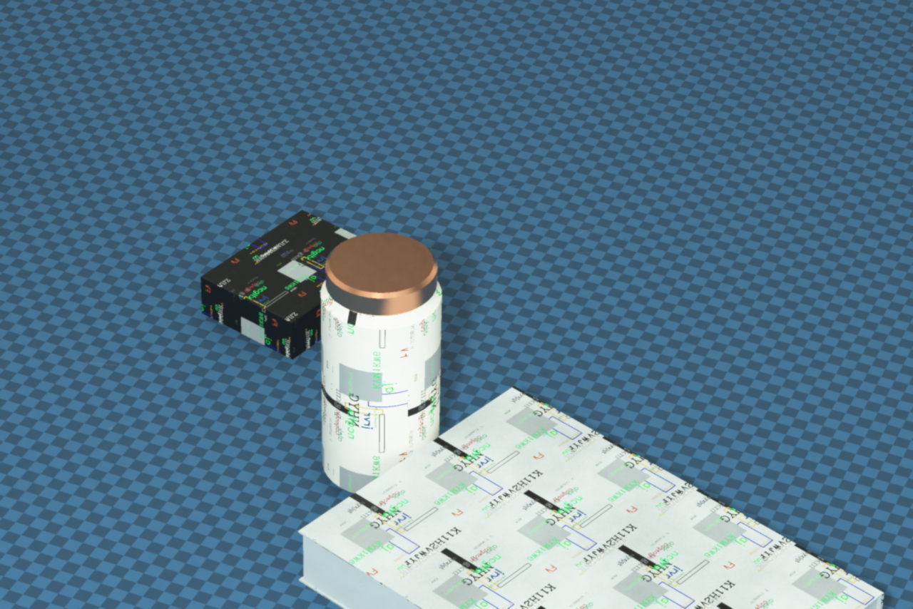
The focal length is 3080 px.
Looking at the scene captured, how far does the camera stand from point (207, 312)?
180.2 centimetres

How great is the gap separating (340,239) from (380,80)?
0.224 meters

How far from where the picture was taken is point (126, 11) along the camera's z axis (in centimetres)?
208.2

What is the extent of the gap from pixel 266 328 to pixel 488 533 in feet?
0.784

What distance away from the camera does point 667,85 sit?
6.623ft

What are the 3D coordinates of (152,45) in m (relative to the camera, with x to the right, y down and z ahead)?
(-0.201, -0.172, 2.047)

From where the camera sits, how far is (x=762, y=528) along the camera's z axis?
1.606 meters

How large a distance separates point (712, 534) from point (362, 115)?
491 millimetres

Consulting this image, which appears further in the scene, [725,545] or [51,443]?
[51,443]

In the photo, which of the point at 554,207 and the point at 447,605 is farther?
the point at 554,207

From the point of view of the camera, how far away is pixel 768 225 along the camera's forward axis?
6.203ft

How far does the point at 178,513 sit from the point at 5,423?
0.418 feet

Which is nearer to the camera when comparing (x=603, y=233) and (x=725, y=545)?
(x=725, y=545)

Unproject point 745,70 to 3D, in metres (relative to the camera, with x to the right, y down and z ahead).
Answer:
(0.191, -0.154, 2.036)

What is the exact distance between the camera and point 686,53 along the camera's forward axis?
2052 millimetres

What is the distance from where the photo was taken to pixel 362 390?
162.3cm

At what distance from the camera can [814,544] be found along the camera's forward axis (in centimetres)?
164.9
